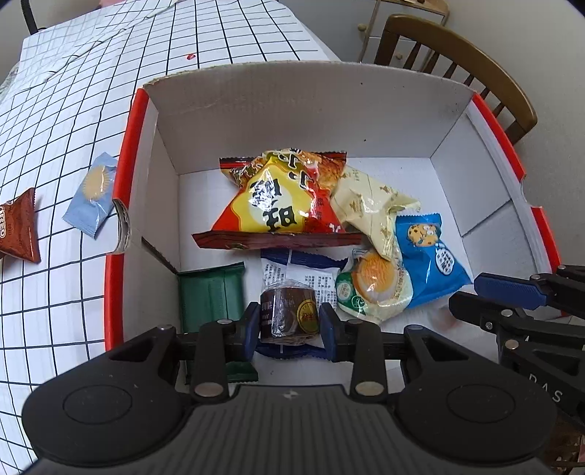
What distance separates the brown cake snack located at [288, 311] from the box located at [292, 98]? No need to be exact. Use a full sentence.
Measured in 3D, the distance from the brown cake snack located at [288, 311] to the box located at [292, 98] is 15 cm.
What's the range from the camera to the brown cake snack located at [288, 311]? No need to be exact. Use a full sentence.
The distance from the camera to the brown cake snack located at [288, 311] is 14 cm.
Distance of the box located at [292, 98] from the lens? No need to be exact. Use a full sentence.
The image puts the box located at [292, 98] at a depth of 19 cm.
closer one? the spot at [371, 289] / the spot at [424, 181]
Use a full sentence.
Checking the spot at [371, 289] against the spot at [424, 181], the one with less depth is the spot at [371, 289].
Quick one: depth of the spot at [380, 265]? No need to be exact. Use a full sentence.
The spot at [380, 265] has a depth from the camera of 19 cm.
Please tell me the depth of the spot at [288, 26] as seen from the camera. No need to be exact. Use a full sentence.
Along the camera's viewing axis, the spot at [288, 26] is 38 cm out.
